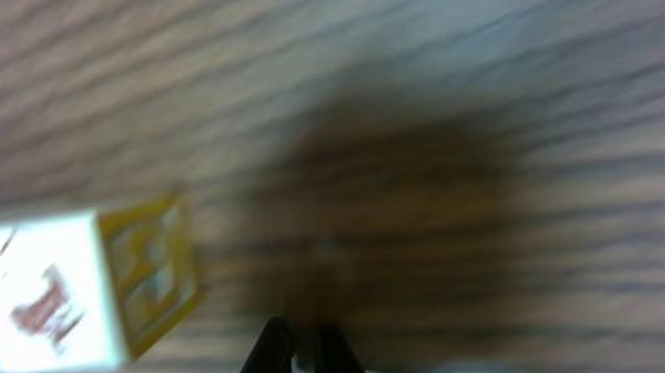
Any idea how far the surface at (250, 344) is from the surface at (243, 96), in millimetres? Approx. 61 mm.
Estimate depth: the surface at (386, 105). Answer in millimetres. Approx. 88 mm.
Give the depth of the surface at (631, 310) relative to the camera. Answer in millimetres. Approx. 85 mm.
